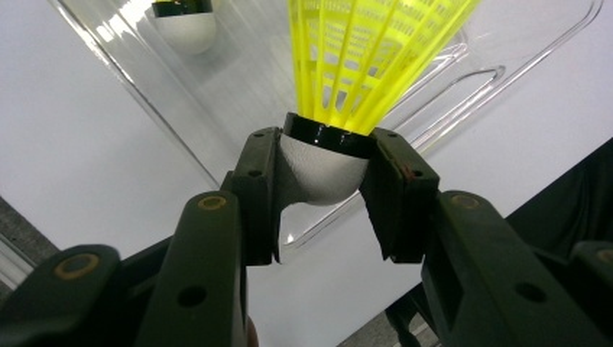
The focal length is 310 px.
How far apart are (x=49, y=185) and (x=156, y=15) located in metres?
0.113

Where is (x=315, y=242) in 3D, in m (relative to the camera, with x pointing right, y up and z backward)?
(0.007, -0.044, -0.200)

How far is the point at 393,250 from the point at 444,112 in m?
0.139

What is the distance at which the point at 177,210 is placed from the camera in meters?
0.184

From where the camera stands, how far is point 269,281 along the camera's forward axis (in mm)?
202

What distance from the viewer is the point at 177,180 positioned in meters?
0.180

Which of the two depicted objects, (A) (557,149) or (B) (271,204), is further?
(A) (557,149)

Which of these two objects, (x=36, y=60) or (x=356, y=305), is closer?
(x=36, y=60)

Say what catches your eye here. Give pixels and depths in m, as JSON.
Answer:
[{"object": "tray", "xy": [464, 65], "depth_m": 0.190}]

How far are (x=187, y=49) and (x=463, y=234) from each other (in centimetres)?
14.1

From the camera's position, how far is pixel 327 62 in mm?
89

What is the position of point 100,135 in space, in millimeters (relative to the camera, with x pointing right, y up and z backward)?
(-112, 21, -170)

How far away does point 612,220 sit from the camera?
29.1cm

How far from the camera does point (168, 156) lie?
6.98 inches

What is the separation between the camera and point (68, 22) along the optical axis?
0.157m

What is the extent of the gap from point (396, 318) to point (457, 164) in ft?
1.162

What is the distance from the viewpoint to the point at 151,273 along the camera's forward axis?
0.228ft

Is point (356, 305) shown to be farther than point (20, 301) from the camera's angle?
Yes
